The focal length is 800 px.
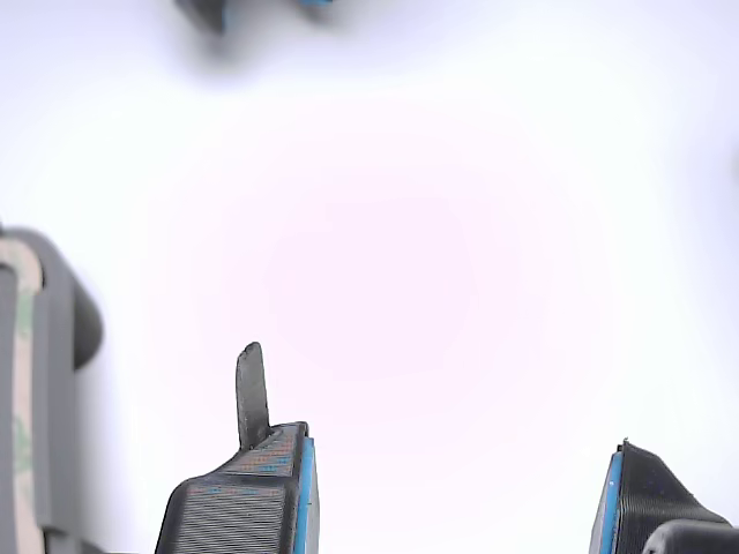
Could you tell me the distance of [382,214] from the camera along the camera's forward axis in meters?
0.359

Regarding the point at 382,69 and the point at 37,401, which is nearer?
the point at 37,401

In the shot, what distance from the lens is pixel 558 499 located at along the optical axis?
11.98 inches

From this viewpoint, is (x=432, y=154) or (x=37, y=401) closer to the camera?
(x=37, y=401)

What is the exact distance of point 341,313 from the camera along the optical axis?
0.338m

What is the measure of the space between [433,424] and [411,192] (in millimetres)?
110

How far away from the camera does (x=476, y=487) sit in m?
0.306

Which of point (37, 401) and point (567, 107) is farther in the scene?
point (567, 107)

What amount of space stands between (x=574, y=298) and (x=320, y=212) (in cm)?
12.0

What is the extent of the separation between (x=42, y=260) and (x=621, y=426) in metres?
0.245

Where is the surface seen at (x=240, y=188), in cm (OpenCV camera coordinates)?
(-6.6, -5.0, 36.4)

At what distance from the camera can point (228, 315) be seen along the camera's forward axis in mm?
337

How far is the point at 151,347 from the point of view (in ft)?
1.082

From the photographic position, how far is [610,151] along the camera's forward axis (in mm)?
378

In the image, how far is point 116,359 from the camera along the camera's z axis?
0.327m

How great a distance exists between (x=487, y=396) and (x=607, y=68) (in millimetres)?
199

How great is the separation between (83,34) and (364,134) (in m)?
0.186

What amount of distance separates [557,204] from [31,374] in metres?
0.243

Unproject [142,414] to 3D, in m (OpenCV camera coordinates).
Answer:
(-0.100, 0.050, 0.317)

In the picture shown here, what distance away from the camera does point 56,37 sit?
41.0cm

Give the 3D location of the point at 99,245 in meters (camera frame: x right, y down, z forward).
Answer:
(-0.132, -0.023, 0.351)
